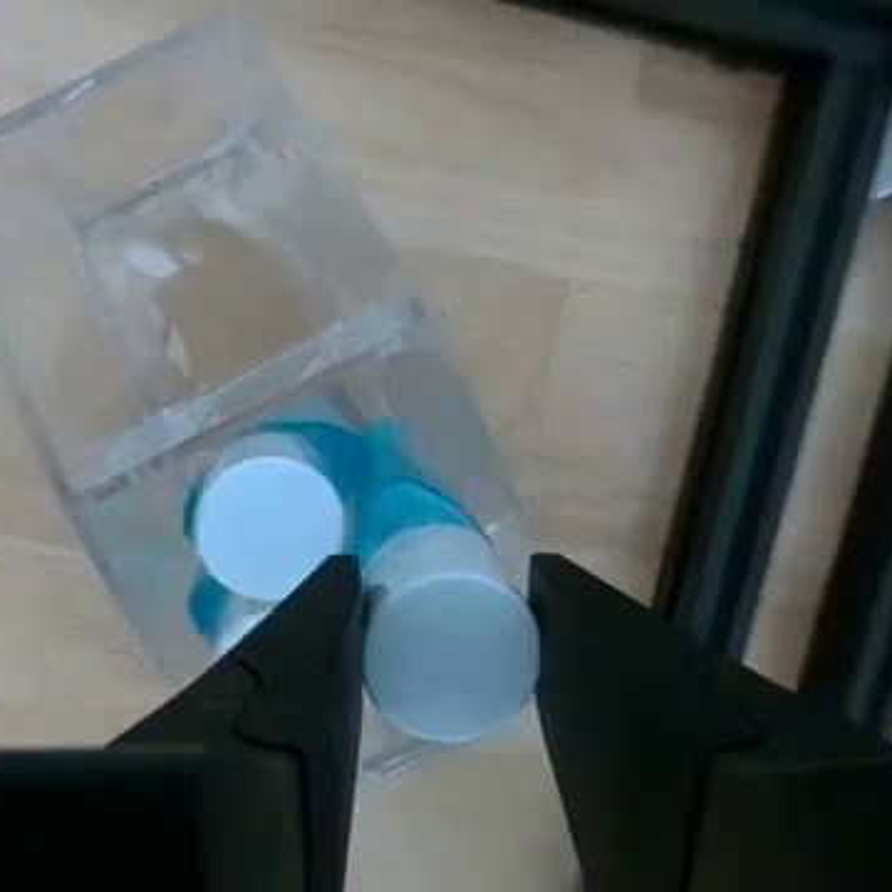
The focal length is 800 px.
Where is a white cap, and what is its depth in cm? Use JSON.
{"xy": [452, 628], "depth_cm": 9.3}
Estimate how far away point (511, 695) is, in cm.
9.4
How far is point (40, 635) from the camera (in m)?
0.213
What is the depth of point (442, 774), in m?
0.236
